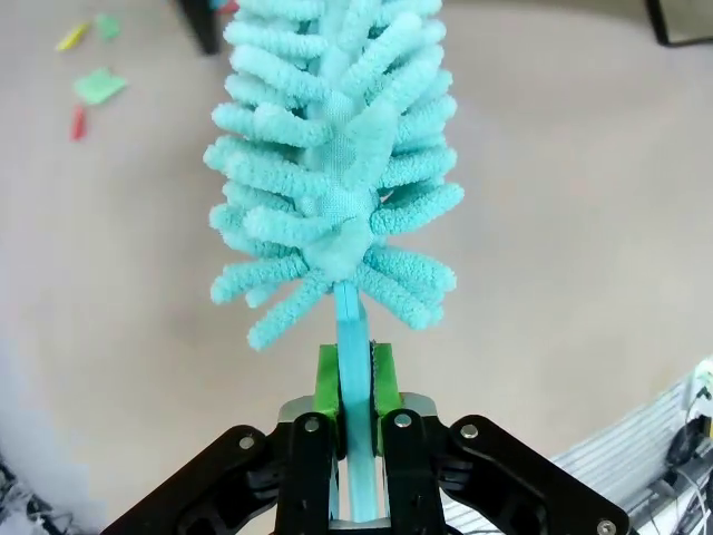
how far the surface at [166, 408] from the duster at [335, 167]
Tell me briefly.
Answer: About 0.230 meters, straight-line.
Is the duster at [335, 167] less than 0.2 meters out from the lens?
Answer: Yes
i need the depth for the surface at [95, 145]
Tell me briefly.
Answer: 0.198 meters, roughly.
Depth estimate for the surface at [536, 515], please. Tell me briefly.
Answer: Close to 0.076 meters.
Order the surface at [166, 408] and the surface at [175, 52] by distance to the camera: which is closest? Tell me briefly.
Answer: Closer: the surface at [175, 52]
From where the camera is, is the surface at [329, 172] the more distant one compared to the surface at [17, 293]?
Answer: No
